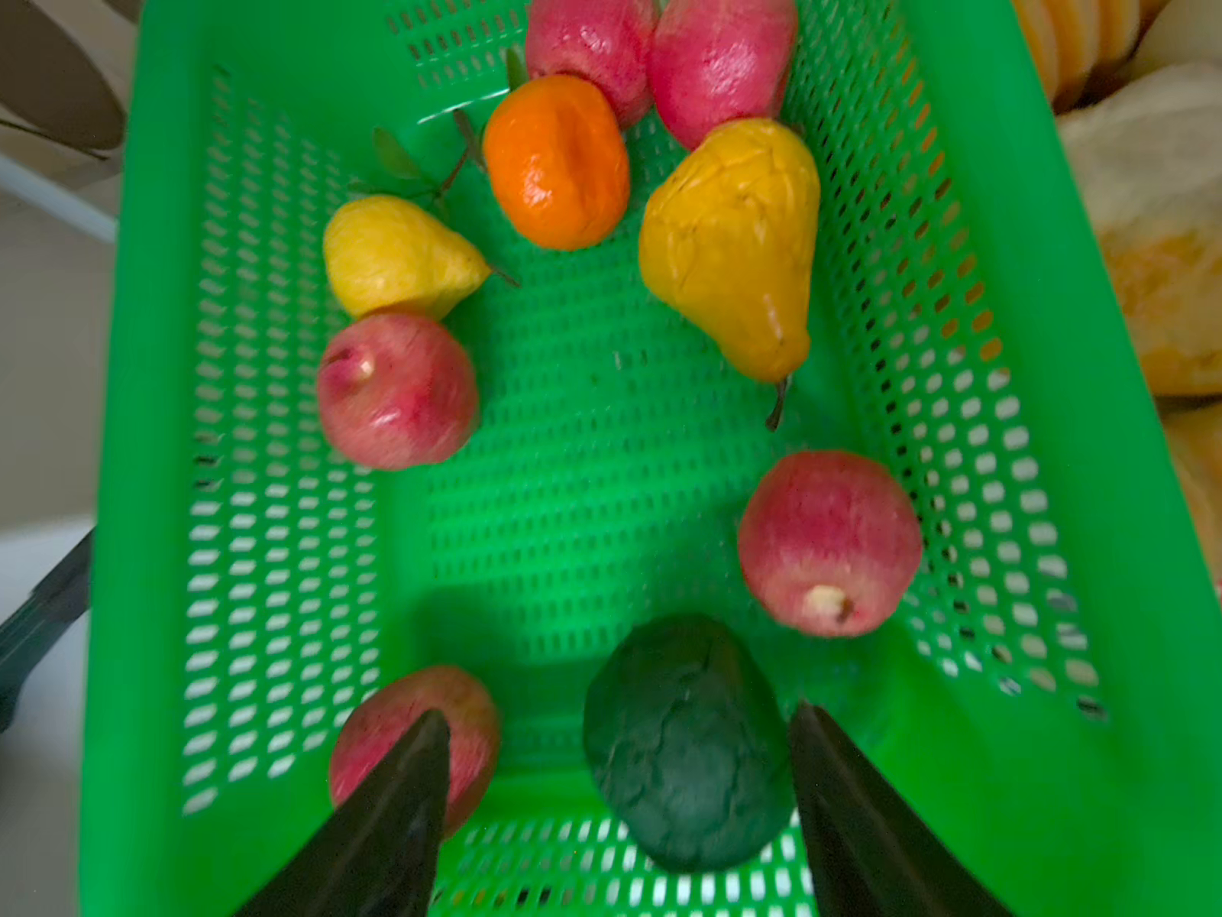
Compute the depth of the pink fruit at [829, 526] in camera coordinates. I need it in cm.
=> Close to 15.2cm.
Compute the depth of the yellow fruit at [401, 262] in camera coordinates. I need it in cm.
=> Close to 20.4cm.
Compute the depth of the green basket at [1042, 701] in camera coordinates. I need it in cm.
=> Close to 12.6cm.
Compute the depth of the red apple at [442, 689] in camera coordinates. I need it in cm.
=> Close to 17.9cm.
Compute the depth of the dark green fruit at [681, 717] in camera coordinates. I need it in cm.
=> Close to 14.0cm.
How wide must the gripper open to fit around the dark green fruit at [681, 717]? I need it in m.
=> Probably around 0.056m.
